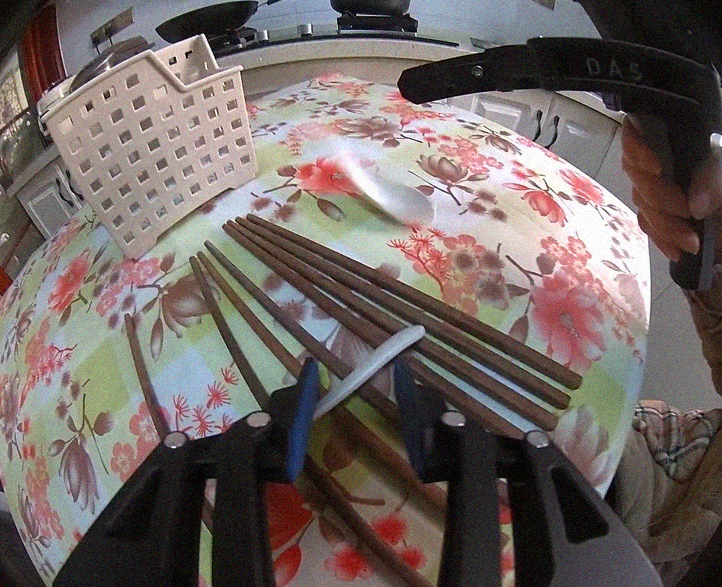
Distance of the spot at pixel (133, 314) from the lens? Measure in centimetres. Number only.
15.3

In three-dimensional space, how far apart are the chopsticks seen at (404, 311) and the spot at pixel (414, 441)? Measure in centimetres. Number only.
8.8

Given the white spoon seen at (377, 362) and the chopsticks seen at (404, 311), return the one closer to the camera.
white spoon

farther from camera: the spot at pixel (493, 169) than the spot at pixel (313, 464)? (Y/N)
Y

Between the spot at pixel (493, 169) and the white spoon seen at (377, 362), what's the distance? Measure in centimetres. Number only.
24.2

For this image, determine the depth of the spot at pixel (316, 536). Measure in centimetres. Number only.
9.1

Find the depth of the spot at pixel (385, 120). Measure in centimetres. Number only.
31.6

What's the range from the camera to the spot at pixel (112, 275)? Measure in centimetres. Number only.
17.3

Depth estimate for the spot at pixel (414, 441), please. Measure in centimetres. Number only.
7.4

